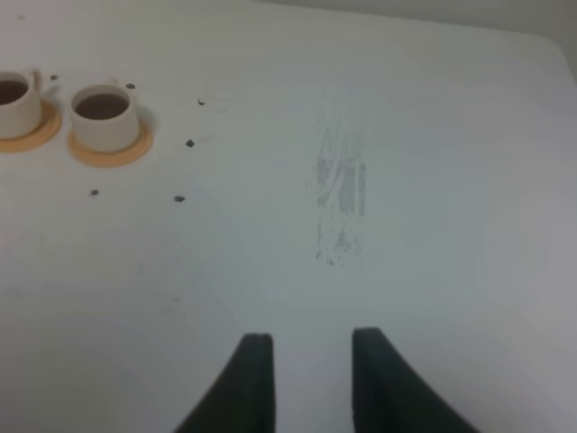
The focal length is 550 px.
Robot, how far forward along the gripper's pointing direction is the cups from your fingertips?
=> about 15.9 inches
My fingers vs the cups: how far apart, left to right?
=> left 6.3 inches
